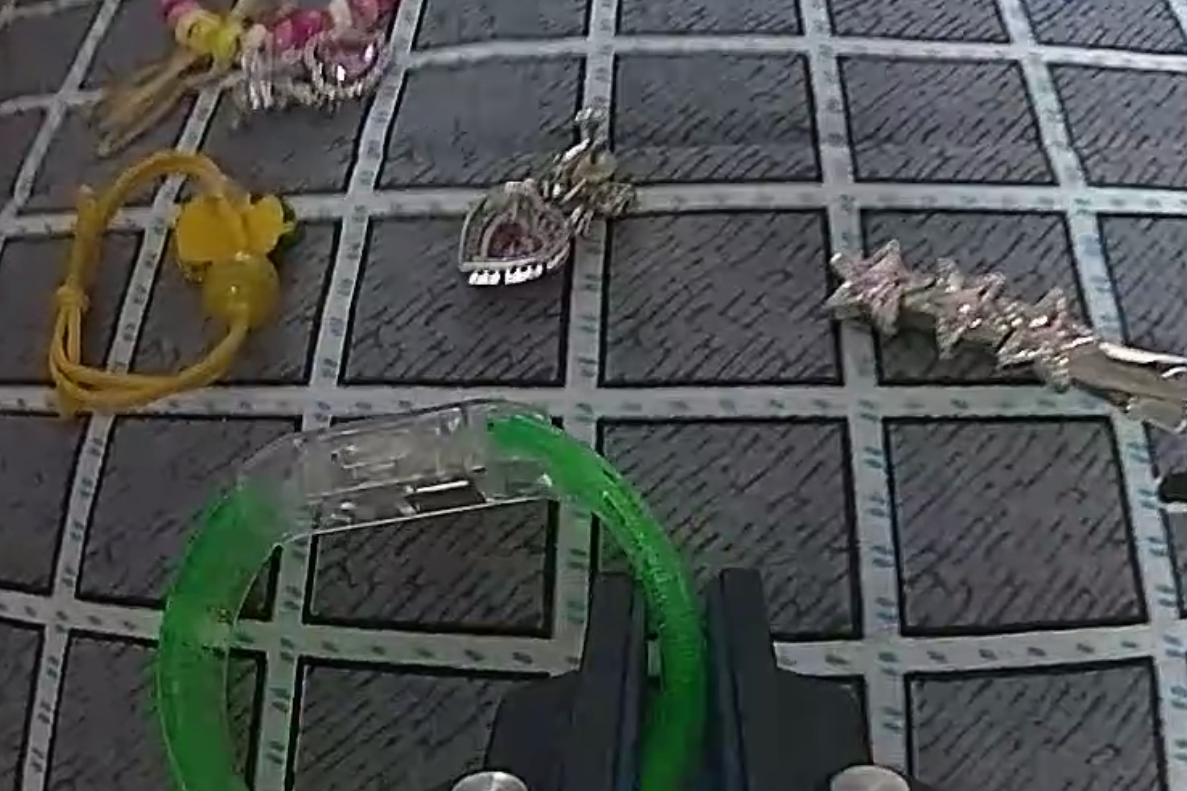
If the silver star hair clip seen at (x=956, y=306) started tipping sideways toward the silver heart pendant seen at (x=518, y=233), which side of the silver star hair clip, left or right as the camera sees it, would need a brace?
Answer:
left
After a horizontal flip (left swapped with right), which half of the image would the silver star hair clip be in, right or left?
Answer:
left
